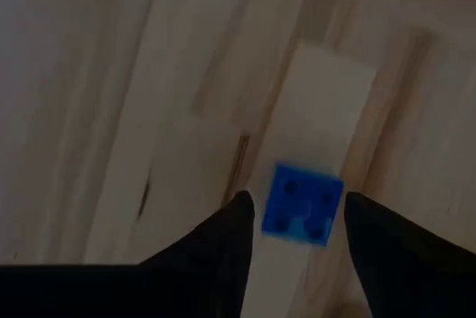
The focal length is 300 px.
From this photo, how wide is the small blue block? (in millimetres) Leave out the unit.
30
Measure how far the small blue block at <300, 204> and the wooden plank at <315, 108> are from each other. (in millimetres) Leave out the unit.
49
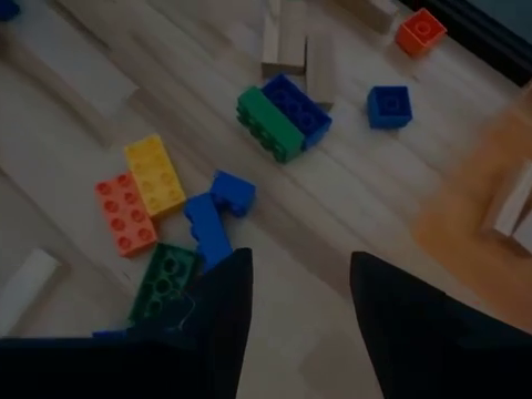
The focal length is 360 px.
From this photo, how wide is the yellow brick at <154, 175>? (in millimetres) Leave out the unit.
33
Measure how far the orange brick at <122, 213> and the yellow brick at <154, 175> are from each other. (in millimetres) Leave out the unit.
39
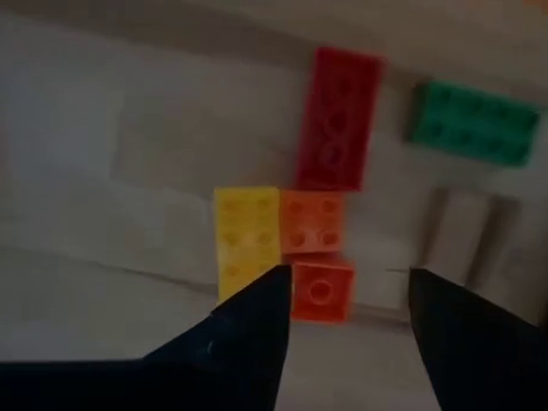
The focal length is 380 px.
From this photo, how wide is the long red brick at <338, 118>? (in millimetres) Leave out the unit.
32
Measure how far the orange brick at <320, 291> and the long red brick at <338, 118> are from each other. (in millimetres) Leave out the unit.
87
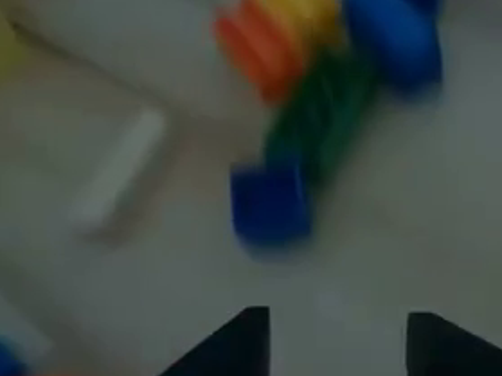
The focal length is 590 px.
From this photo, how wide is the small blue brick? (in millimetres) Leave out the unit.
34
